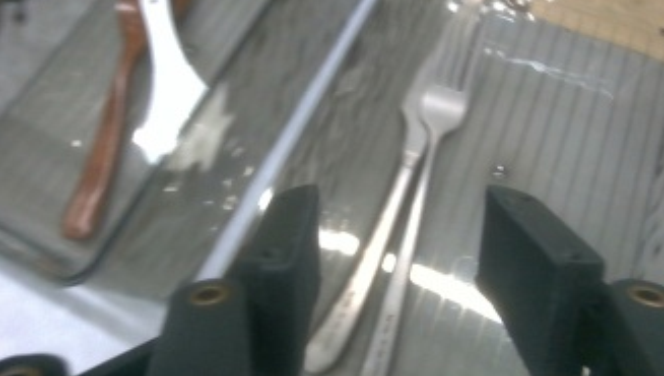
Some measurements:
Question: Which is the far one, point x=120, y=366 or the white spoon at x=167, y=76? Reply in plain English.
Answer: Of point x=120, y=366 and the white spoon at x=167, y=76, the camera is farther from the white spoon at x=167, y=76.

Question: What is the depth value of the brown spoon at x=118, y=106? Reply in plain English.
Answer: The depth of the brown spoon at x=118, y=106 is 24.0 cm.

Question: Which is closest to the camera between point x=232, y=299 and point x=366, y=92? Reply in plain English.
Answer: When point x=232, y=299 and point x=366, y=92 are compared by distance to the camera, the closer is point x=232, y=299.

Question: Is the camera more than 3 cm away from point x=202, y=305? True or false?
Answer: true

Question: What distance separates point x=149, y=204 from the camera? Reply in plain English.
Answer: Relative to the camera, point x=149, y=204 sits at a depth of 15.8 cm.

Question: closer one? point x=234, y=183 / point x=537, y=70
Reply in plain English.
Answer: Of the two, point x=234, y=183 and point x=537, y=70, the one nearest the camera is point x=234, y=183.

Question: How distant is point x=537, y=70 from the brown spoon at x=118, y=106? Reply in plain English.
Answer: The vector from the brown spoon at x=118, y=106 to point x=537, y=70 has a length of 23.1 cm.

